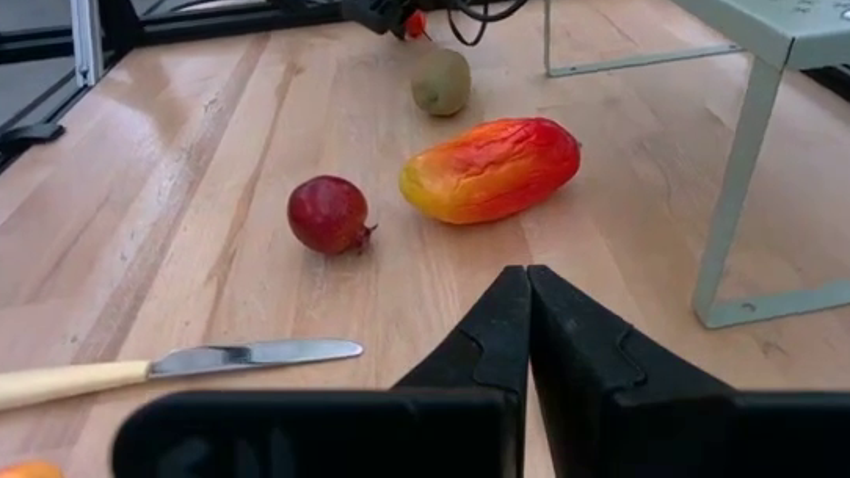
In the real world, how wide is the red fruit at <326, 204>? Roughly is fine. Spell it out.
Five centimetres

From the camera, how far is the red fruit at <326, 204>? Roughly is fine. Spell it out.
Thirty-one centimetres

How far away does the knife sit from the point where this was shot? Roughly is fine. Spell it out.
Twenty-five centimetres

